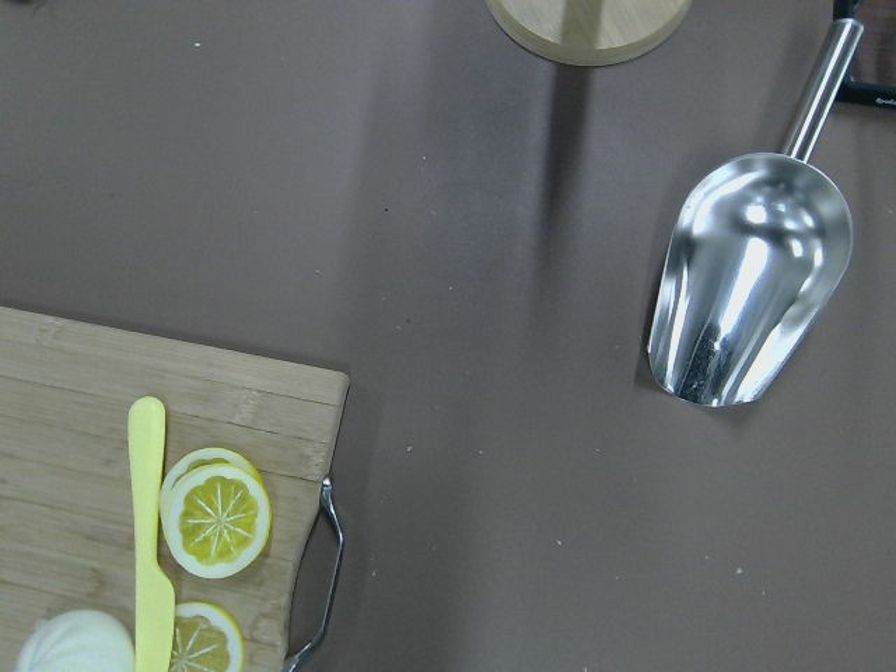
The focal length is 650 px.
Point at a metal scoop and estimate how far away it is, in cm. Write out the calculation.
Position in the image: (760, 245)
Endpoints: (709, 174), (849, 258)
Size in the image = √((849 - 709)² + (258 - 174)²) = 163 px
Actual size ≈ 9.0 cm
Depth = focal length × actual size / size in the image = 650 × 9.0 / 163 = 35.9 cm
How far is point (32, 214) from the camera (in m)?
0.43
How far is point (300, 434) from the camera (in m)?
0.38
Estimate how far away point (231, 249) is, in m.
0.42
